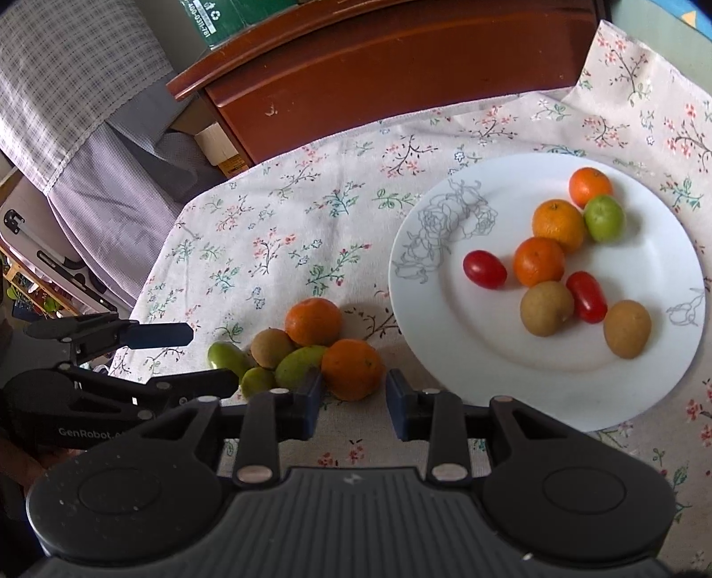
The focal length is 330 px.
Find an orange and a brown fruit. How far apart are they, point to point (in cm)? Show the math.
Orange: pixel (352, 368), depth ≈ 16.2 cm
Brown fruit: pixel (626, 323), depth ≈ 11.5 cm
Difference in the image plane ≈ 13.0 cm
Depth difference = 16.2 − 11.5 = 4.7 cm
Straight-line distance = √(difference in the image plane² + depth difference²) = √(13.0² + 4.7²) = 13.8 cm
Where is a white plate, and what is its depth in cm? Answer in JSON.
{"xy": [466, 332], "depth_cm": 16.8}
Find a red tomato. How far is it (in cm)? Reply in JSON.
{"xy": [483, 267], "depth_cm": 17.1}
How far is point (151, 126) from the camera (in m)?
0.440
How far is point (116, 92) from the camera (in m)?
0.373
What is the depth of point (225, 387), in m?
0.181
